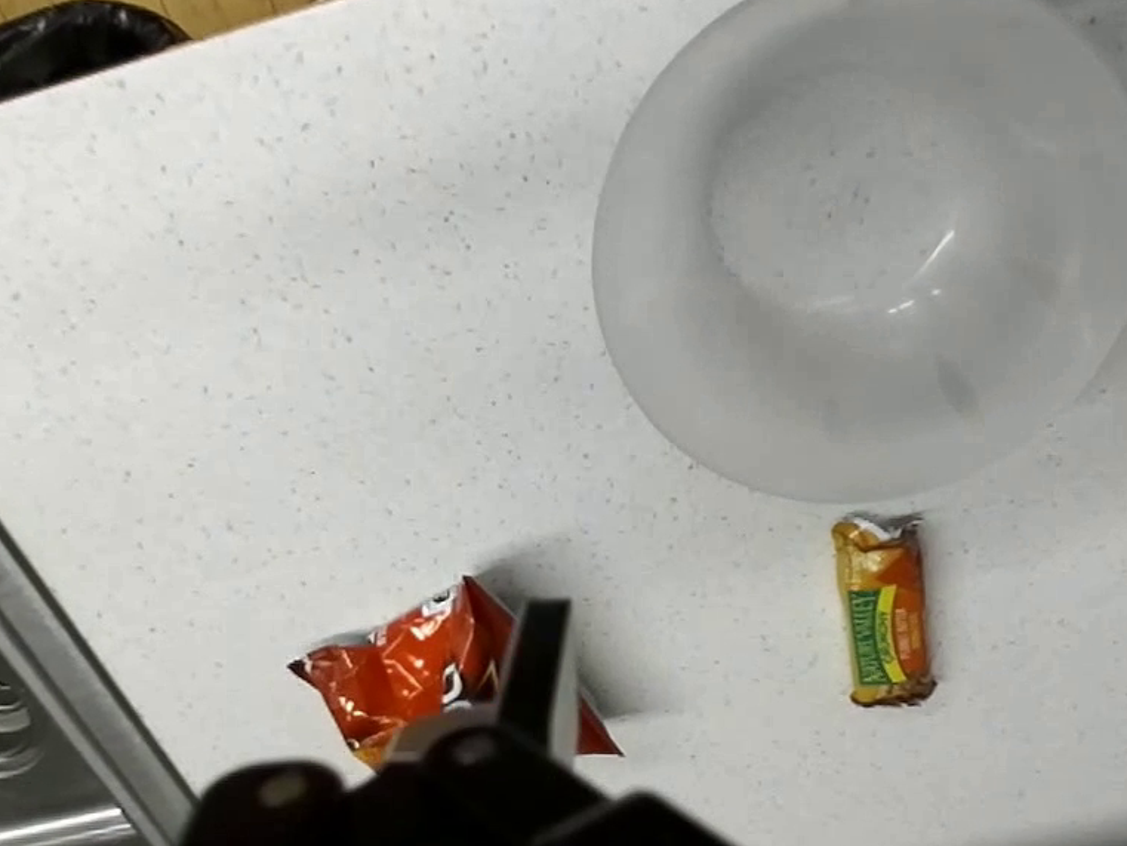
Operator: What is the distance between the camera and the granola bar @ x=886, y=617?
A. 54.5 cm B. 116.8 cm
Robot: A. 54.5 cm
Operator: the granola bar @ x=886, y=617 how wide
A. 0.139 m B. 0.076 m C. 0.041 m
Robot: C. 0.041 m
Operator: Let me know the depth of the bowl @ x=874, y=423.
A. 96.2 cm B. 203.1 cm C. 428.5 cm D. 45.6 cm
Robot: D. 45.6 cm
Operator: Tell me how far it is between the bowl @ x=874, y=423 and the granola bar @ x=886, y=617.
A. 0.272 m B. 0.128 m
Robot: B. 0.128 m
